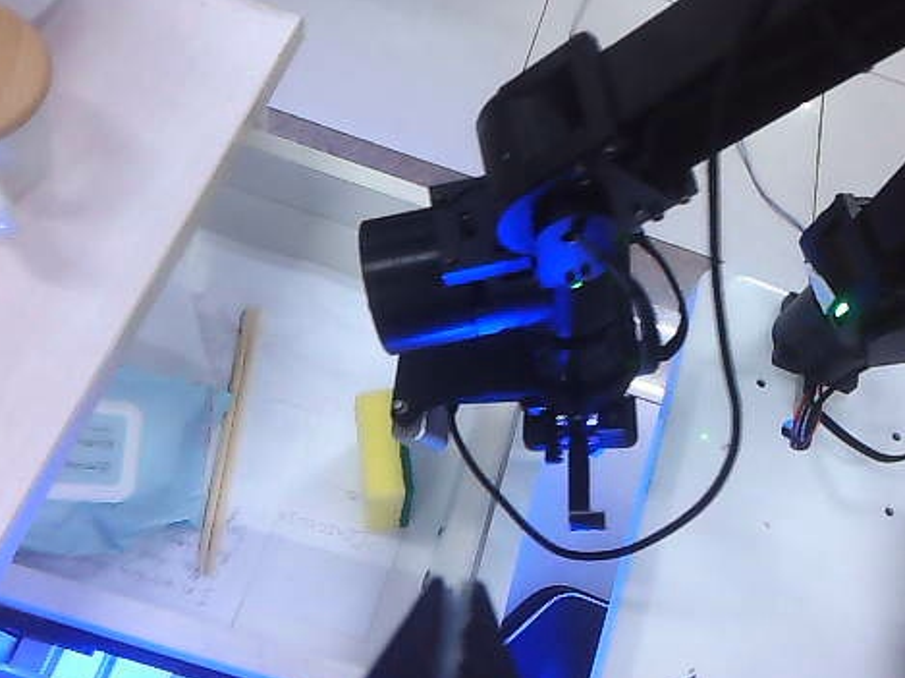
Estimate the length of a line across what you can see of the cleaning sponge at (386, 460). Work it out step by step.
Actual span ~ 2.8 cm
Opposite edges: (361, 462), (407, 459)
Apparent span = sqrt((407 - 361)**2 + (462 - 459)**2) = 46 px
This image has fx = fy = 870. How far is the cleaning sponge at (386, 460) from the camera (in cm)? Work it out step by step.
Distance from the camera = focal length * actual span / apparent span = 870 * 2.8 / 46 = 53.0 cm
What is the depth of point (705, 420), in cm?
53.9
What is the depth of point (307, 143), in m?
1.471
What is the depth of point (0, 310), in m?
0.477
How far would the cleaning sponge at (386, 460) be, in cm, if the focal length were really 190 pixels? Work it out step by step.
Distance from the camera = focal length * actual span / apparent span = 190 * 2.8 / 46 = 11.6 cm
